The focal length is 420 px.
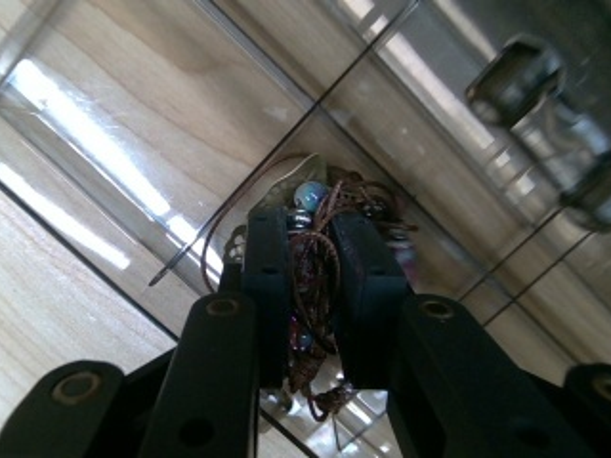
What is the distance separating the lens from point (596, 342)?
139 millimetres

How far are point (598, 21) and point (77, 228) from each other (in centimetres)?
16.2

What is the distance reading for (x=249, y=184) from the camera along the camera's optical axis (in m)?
0.12

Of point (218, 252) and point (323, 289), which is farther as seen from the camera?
point (218, 252)

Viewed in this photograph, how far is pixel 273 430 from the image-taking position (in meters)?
0.14

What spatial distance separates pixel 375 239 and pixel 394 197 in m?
0.04

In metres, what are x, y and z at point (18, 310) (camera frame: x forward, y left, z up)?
(0.127, 0.093, -0.026)

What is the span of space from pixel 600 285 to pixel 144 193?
144 mm

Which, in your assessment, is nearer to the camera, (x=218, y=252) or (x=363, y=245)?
(x=363, y=245)

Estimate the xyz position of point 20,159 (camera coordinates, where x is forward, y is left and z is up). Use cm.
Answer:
(11.9, 8.7, 2.1)

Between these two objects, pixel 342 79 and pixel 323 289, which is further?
pixel 342 79

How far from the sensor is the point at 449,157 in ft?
0.41

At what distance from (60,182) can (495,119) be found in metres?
0.12

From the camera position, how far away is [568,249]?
0.13m

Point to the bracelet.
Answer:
(314, 250)

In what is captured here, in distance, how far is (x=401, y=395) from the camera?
73 millimetres

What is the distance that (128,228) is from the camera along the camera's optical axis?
0.12 metres

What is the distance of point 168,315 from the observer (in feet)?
0.43
